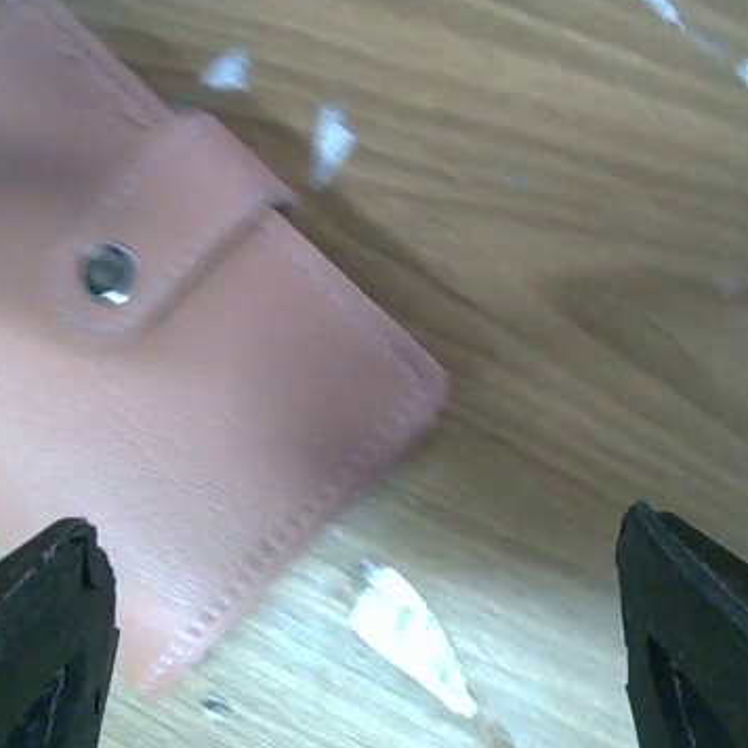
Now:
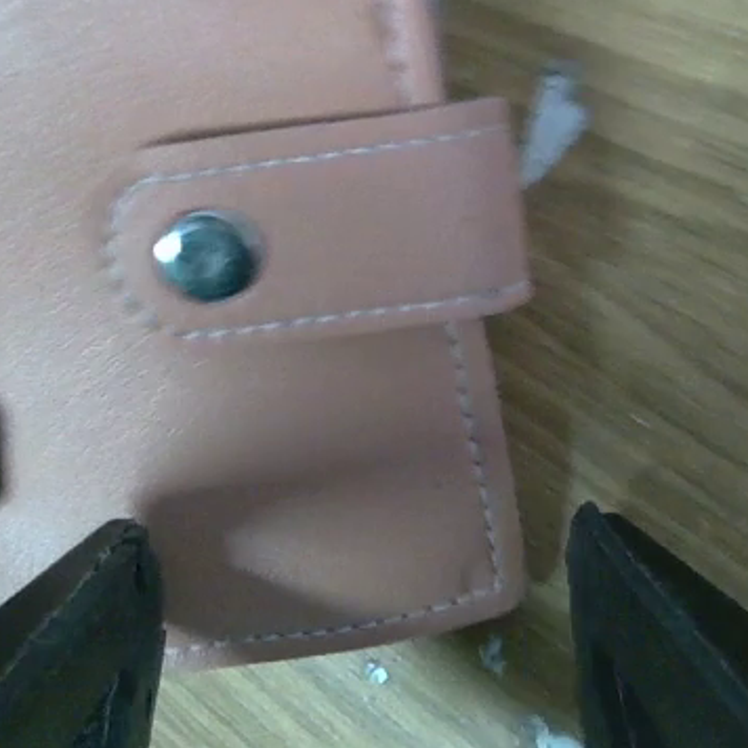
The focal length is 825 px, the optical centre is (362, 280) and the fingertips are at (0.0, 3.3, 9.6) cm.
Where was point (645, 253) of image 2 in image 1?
[401, 220]
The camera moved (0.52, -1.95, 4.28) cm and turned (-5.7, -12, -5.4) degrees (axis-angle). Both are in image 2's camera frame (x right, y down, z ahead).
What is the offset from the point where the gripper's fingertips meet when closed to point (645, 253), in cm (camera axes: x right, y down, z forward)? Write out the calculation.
Match in image 1: (401, 220)
Lens distortion: small
Without the rotation = (401, 220) rotated by (5.7, 12, 5.4) degrees = (590, 146)
Disparity in y = 146 - 253 = -107 px
Pixels from centre = 146 - 280 = -134 px
Depth = (focal length · move down - pixels from centre · move ahead) / disparity = (825 · (-1.95) - (-134) · 4.28) / (-107) = (-1608.75 - (-573.52)) / (-107) = -1035.23 / (-107) = 9.7 cm
Right of the camera = (x - centre x) · depth / focal length = (645 - 362) · 9.7 / 825 = 3.3 cm
Down from the camera = (y - centre y) · depth / focal length = (253 - 280) · 9.7 / 825 = -0.3 cm
From the fingertips = (right, down, depth) - fingertips = (3.3, -0.3, 9.7) - (0.0, 3.3, 9.6) = (3.3, -3.6, 0.1) cm
Would the fingertips close on that exact spot? no
